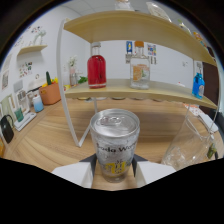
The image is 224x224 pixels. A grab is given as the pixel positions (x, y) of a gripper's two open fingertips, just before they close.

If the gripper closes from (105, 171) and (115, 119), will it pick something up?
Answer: Yes

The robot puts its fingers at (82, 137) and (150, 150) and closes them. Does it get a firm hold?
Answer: Yes

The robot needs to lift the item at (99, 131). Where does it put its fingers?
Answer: [[86, 138], [144, 138]]

